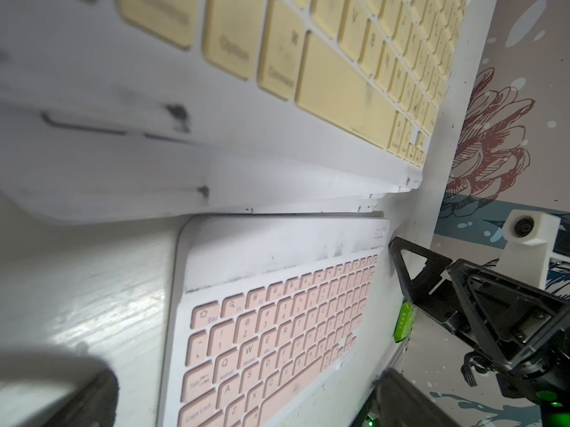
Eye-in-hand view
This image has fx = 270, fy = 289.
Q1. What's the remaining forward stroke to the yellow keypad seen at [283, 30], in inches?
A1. ~0.9 in

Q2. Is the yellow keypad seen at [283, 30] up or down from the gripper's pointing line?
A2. up

